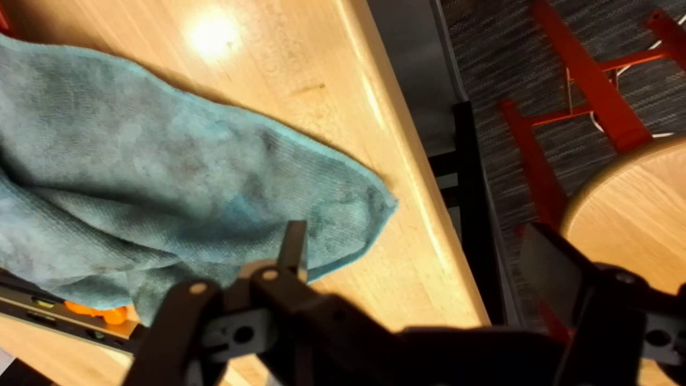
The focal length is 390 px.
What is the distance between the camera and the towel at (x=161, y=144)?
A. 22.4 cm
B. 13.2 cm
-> A
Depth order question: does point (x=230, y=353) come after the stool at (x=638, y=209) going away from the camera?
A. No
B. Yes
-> A
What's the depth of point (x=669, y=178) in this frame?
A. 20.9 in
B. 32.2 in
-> A
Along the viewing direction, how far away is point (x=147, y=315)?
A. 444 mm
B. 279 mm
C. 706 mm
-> B
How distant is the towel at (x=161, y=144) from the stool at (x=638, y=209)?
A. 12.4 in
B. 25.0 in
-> B
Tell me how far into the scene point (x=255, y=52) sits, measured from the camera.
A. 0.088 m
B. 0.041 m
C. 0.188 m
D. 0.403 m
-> C
